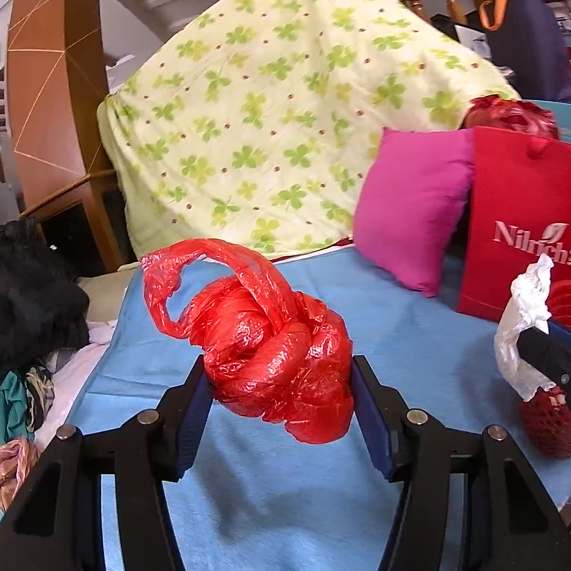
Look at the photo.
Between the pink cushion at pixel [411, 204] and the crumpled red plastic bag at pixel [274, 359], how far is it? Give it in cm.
55.6 centimetres
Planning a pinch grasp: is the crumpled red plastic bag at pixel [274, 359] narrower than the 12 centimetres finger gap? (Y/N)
Y
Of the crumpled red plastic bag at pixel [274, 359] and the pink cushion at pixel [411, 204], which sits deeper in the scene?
The pink cushion
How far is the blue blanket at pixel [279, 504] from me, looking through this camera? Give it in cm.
25.0 centimetres
